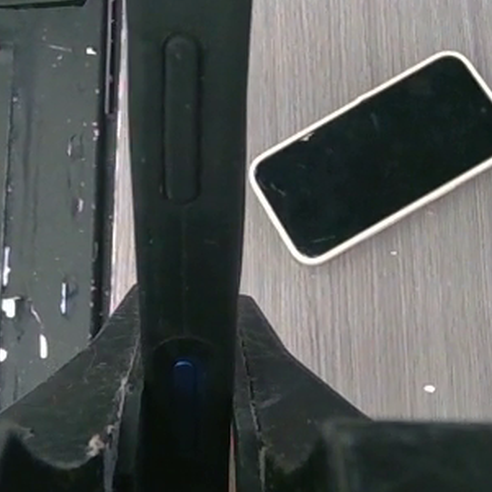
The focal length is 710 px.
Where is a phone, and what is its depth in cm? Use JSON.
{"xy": [422, 133], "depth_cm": 42.3}
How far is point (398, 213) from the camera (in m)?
0.415
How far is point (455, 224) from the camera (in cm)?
42.0
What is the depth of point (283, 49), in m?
0.456
